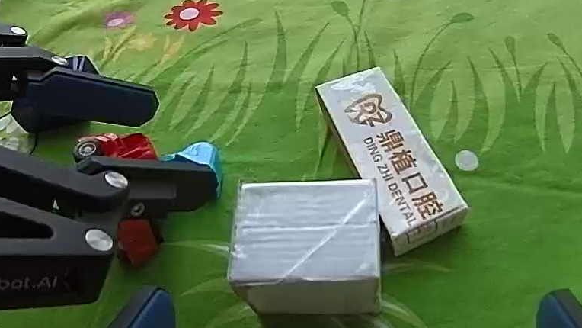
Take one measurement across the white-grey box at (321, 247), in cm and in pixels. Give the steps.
True size ≈ 4.4 cm
Opposite edges: (230, 247), (379, 247)
Size in pixels = 379 − 230 = 149 px
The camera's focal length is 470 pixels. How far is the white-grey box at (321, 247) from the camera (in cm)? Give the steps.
Distance from the camera = focal length × true size / size in pixels = 470 × 4.4 / 149 = 13.9 cm
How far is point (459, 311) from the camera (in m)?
0.16
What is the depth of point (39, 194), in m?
0.10
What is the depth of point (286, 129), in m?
0.21
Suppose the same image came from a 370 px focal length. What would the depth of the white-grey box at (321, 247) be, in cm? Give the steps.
Distance from the camera = focal length × true size / size in pixels = 370 × 4.4 / 149 = 10.9 cm
